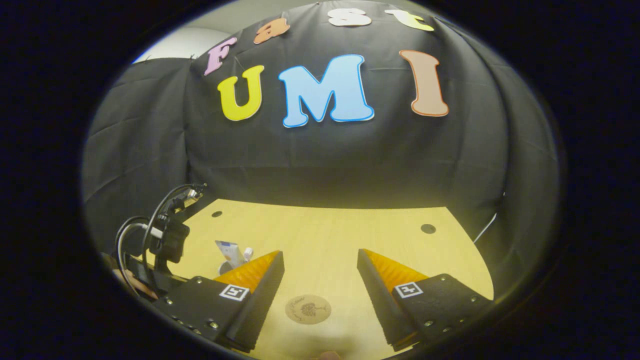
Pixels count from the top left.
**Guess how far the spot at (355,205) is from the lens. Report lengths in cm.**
Approx. 63.3 cm.

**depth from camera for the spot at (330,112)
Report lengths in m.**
Approx. 0.507 m.

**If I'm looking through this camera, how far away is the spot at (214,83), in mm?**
Approx. 575 mm.

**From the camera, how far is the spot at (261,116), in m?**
Approx. 0.605 m.

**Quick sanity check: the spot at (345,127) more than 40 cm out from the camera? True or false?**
True.

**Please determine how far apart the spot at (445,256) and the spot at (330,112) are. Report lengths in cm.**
Approx. 63.1 cm.

